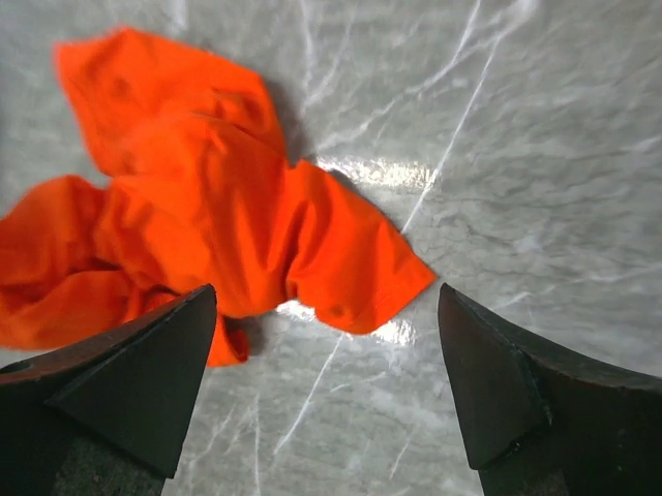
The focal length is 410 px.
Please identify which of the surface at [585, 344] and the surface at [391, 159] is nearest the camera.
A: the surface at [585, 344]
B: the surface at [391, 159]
A
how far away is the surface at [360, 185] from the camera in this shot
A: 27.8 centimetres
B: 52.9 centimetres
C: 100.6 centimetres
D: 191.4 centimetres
A
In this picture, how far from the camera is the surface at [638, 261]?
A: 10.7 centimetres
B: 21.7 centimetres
B
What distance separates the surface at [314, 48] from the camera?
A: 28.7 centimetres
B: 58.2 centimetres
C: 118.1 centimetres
A
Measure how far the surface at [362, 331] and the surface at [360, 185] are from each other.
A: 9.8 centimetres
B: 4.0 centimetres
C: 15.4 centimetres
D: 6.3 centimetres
A
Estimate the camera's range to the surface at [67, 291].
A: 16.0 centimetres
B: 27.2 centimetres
B
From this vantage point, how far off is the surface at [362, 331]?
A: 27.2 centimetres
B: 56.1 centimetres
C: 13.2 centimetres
A
